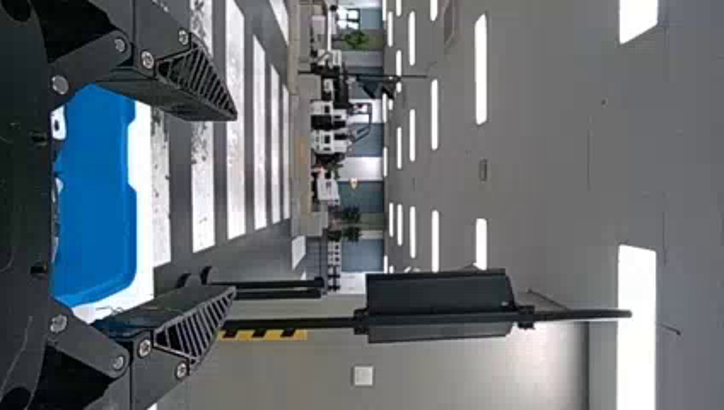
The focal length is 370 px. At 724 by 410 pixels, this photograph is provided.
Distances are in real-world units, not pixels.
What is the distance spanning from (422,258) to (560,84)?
5.10 m

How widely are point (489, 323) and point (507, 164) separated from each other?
2.44 metres

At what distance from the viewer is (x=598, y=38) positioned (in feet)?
7.71

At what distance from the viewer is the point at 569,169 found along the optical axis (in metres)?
2.70

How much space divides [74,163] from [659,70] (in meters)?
2.45

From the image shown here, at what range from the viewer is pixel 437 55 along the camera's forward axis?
21.397ft

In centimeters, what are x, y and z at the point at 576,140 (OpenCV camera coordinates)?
(151.6, -44.5, 260.4)

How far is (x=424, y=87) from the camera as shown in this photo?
7652 mm

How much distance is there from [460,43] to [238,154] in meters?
3.67

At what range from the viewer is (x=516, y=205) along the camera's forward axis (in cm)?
357.5

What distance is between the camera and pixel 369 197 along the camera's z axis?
11.92 m

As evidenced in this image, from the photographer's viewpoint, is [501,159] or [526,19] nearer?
[526,19]

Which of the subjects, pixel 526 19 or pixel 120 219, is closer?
pixel 120 219

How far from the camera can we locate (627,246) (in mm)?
2110

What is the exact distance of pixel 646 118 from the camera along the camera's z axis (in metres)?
1.97

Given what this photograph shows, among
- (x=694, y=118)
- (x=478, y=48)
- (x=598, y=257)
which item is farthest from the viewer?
(x=478, y=48)

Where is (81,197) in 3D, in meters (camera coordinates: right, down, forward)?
(-0.325, -0.007, 0.423)

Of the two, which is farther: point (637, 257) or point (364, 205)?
point (364, 205)

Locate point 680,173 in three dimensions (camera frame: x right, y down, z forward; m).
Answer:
(1.538, -0.146, 1.769)

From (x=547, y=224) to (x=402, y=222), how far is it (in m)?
6.76

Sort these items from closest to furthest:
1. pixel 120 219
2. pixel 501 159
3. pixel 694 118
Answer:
pixel 120 219 < pixel 694 118 < pixel 501 159

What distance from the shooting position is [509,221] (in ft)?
12.21

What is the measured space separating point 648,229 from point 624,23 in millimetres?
1200
